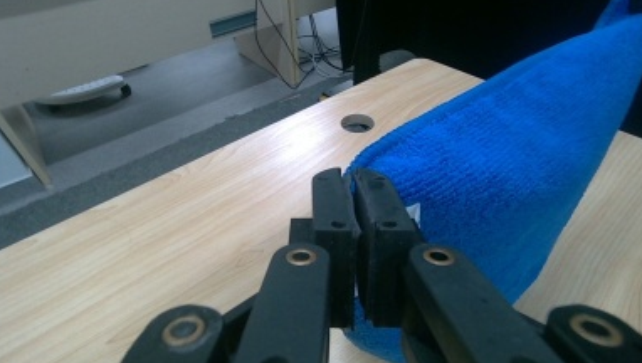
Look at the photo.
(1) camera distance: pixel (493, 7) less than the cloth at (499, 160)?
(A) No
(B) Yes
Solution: (A) No
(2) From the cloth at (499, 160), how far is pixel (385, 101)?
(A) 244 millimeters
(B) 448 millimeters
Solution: (B) 448 millimeters
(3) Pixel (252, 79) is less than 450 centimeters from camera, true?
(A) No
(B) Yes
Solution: (B) Yes
